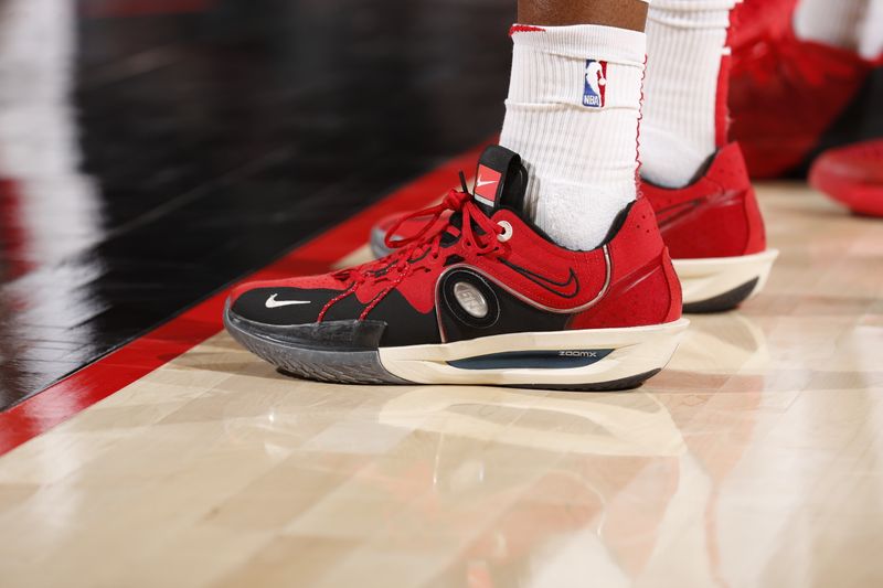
The distance separating the rubber outsole at (380, 375) and the white crew sock at (575, 126) is roughly 22 cm.
Looking through the camera, the red shoelace at (422, 247) is about 144 cm away.
Looking through the camera, pixel (198, 301) is about 169 cm away.
Pixel (733, 300) has a depth from the camera of 164 cm.
The red nike sneaker at (479, 302) has a depth from the camera of 142 cm.
The camera sees pixel (573, 393) at a depth of 144 cm.
